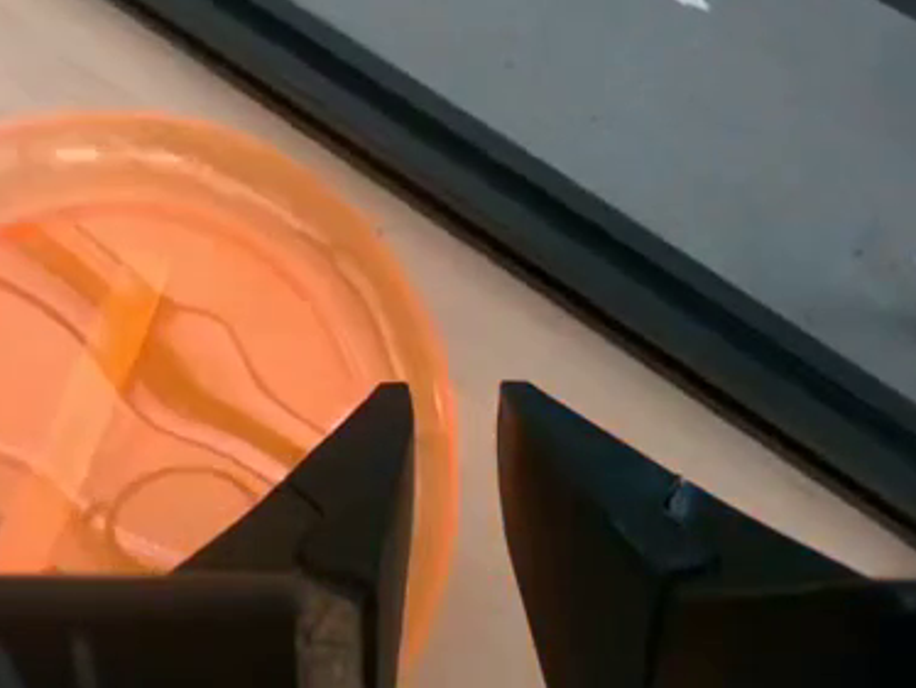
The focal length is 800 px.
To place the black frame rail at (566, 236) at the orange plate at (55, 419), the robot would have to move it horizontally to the left in the image.
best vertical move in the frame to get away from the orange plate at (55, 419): up
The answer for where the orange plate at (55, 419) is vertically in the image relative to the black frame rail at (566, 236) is down.
